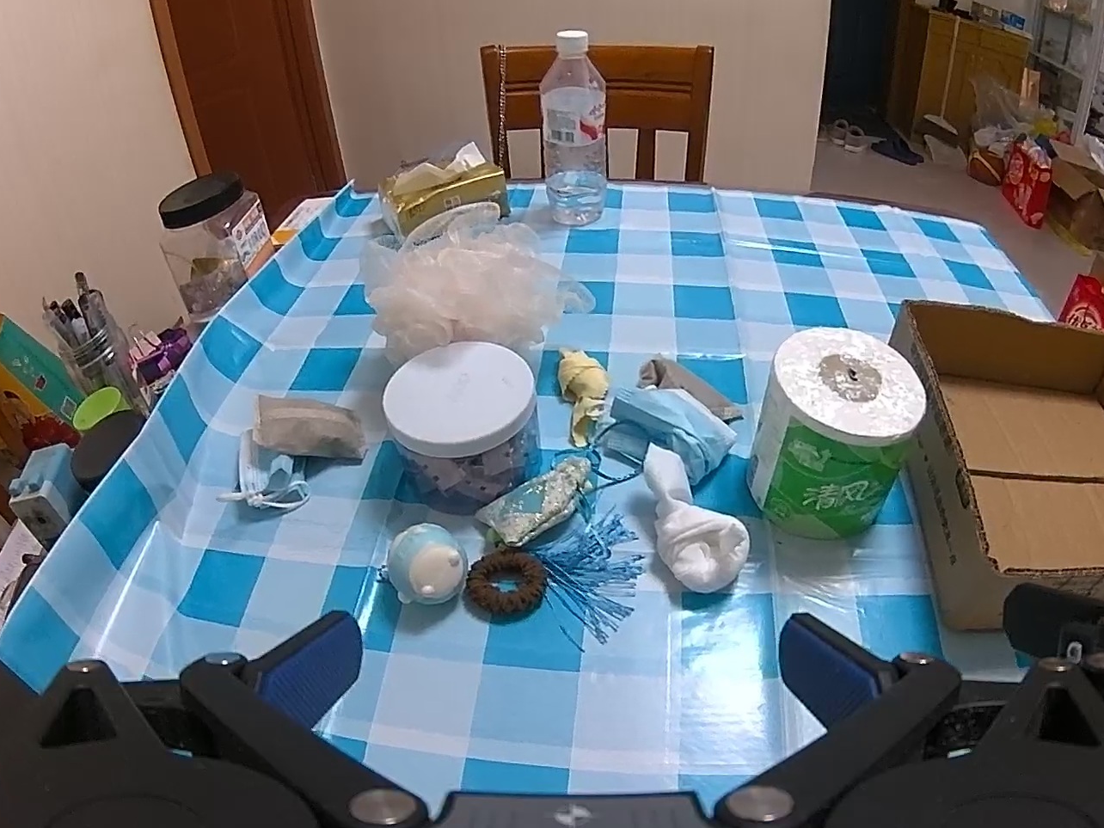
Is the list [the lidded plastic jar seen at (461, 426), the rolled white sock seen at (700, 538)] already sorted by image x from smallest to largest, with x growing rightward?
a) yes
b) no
a
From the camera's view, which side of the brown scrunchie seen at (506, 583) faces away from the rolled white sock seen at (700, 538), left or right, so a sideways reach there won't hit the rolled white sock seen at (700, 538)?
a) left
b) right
a
